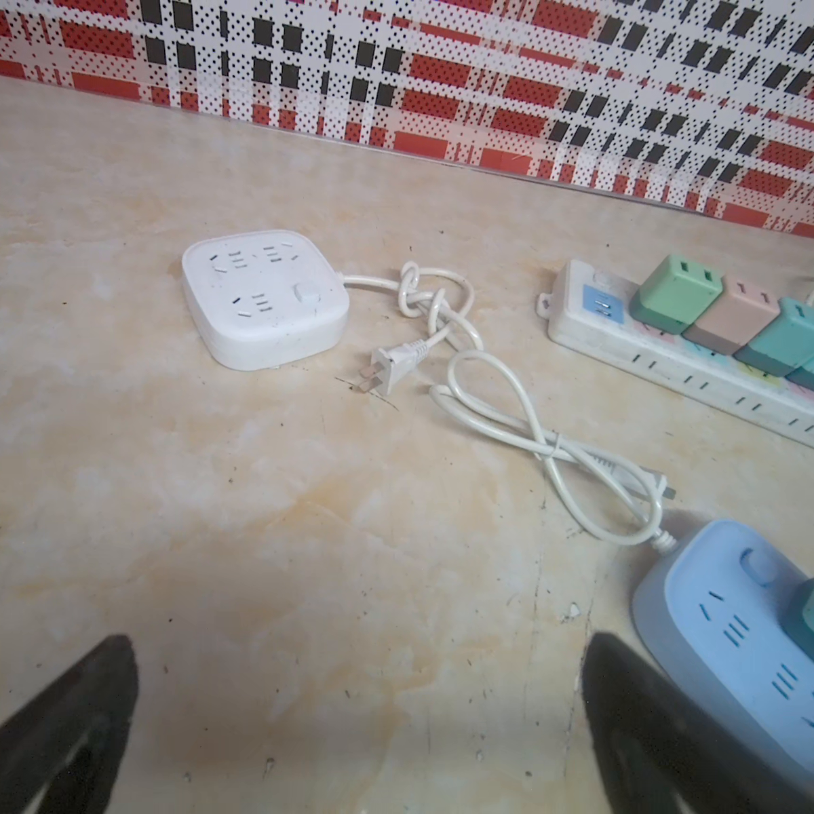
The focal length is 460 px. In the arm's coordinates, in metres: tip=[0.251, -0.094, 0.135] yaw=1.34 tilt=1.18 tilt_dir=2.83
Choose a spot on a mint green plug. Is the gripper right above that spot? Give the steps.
Mint green plug: at (681, 289)
Spot straight below the gripper: (295, 740)
Error right in the image ≈ 0.254 m
Error up in the image ≈ 0.252 m
Image right, in the arm's axes = (cos(yaw), sin(yaw)) = (cos(1.34), sin(1.34)) = (0.229, 0.973)
Image up, in the arm's axes = (-sin(yaw), cos(yaw)) = (-0.973, 0.229)
Move = error right · image right + error up · image up = 0.254 · (0.229, 0.973) + 0.252 · (-0.973, 0.229) = (-0.187, 0.305) m
New position = tip + move = (0.251, -0.094) + (-0.187, 0.305) = (0.064, 0.211) m
Length of the move = √((-0.187)² + 0.305²) = 0.358 m
Lined up (within 0.02 m)? 0.358 ≥ 0.02, so no
